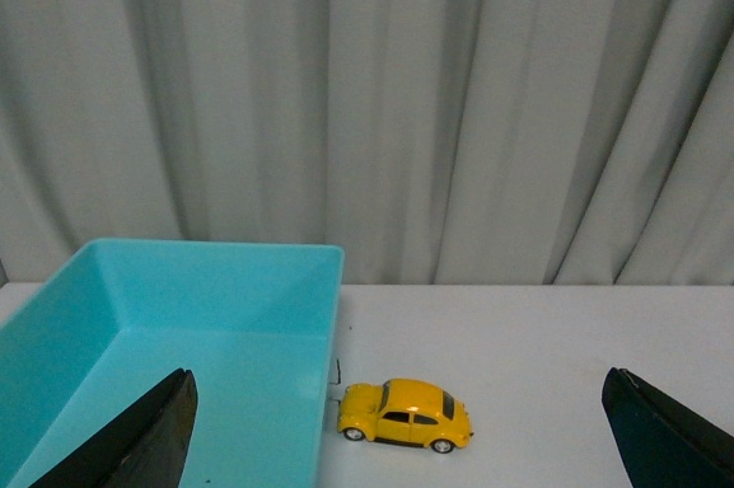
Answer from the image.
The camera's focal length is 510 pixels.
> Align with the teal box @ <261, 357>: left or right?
Left, judging by the image.
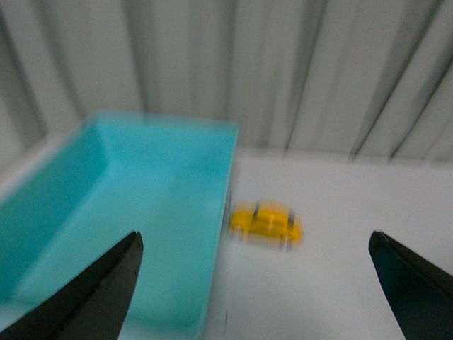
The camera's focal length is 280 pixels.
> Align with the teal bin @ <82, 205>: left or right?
Left, judging by the image.
